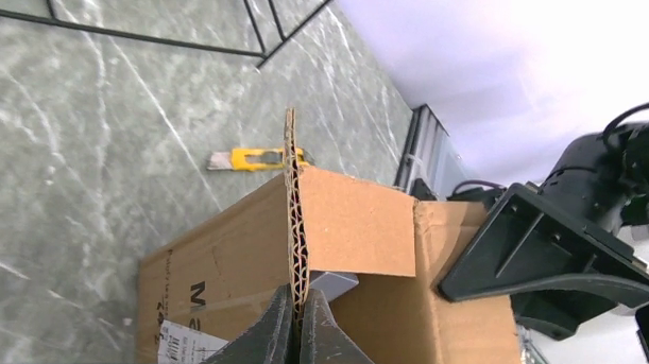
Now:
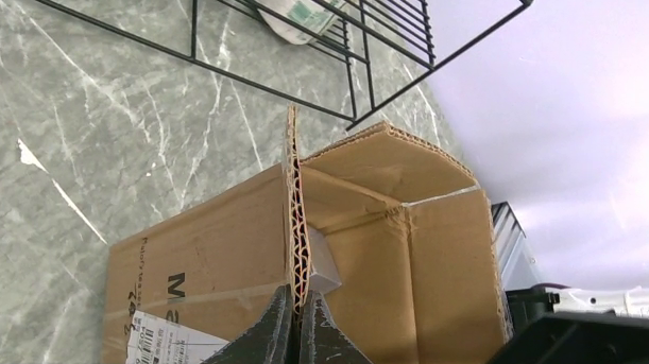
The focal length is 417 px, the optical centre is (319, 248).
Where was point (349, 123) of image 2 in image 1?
[259, 60]
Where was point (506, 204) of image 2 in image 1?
[425, 106]
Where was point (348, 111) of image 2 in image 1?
[254, 45]
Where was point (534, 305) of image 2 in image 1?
hidden
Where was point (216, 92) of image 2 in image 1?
[97, 57]
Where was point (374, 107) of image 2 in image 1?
[284, 36]
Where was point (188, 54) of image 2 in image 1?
[46, 14]
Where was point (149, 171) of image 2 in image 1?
[48, 178]
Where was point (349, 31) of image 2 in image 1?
out of view
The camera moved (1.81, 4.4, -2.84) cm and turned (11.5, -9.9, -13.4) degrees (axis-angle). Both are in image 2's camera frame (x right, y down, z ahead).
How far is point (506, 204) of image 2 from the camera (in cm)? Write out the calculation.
Same point in image 1: (425, 106)
Lens distortion: small
Without the rotation = (425, 106) rotated by (-11.5, 9.9, 13.4) degrees = (521, 225)
Shift in y = 225 − 204 = 21 px
Pixels from centre = 225 − 248 = -23 px
Depth = (focal length × move down − pixels from centre × move ahead) ÷ shift = (417 × 4.4 − (-23) × (-2.84)) ÷ 21 = (1834.8 − 65.32) ÷ 21 = 1769.48 ÷ 21 = 84.3 cm
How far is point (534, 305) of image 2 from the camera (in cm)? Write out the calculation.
Same point in image 1: hidden, so can't triangulate
Depth by eye ≈ 53.8 cm
